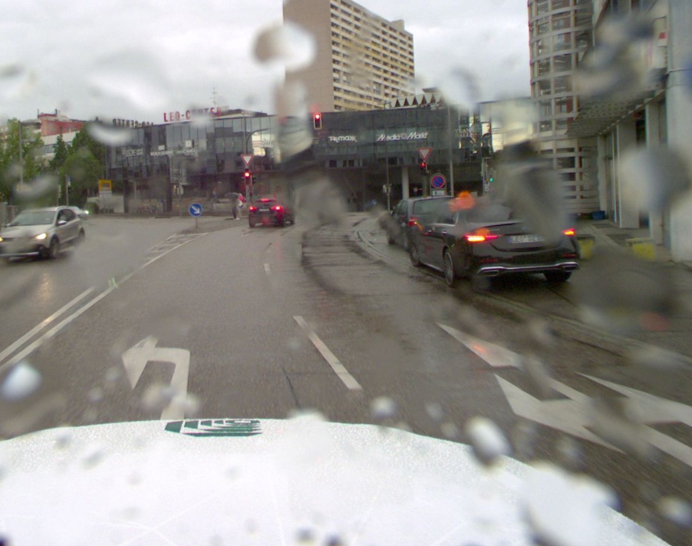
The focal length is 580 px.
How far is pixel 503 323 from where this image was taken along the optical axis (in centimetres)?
763

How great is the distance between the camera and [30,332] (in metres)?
6.28

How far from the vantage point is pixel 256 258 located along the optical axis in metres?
14.8

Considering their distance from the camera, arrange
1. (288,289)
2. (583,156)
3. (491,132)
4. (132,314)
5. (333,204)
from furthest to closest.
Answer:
1. (333,204)
2. (491,132)
3. (583,156)
4. (288,289)
5. (132,314)

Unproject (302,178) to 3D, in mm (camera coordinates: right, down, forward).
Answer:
(-6168, -12486, 78270)

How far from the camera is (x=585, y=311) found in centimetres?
828

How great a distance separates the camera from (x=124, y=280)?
33.9 ft

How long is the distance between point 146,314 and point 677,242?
31.4 ft

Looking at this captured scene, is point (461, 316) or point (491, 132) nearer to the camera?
point (461, 316)

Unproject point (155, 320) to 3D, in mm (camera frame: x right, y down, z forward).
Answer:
(-2403, 609, 7092)

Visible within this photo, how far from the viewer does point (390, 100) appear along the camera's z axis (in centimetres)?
6900

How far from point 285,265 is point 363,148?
62922 mm

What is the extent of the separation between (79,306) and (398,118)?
69.8m

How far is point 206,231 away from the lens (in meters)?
24.4

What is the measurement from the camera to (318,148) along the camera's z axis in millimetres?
72971

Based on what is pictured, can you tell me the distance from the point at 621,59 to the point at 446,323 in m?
3.73

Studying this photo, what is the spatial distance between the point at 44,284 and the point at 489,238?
775cm

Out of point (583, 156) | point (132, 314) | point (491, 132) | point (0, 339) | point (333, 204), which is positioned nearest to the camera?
point (0, 339)

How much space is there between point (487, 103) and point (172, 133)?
55.9 m

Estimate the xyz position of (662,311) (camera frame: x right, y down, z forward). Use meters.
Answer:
(3.53, 0.37, 8.01)

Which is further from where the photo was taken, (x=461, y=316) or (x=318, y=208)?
(x=318, y=208)

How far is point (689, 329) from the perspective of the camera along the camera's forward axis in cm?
743
